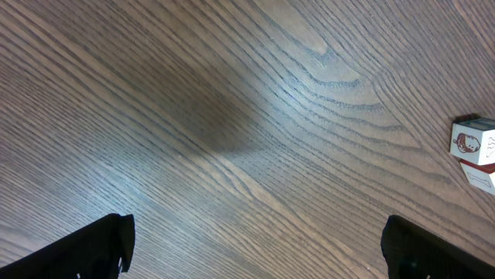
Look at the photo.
In the gripper's forward direction, the gap from the tips to the pale hammer-printed wooden cube near (473, 132) measures 118 millimetres.
To reach the pale hammer-printed wooden cube near (473, 132), the hand has to go right.
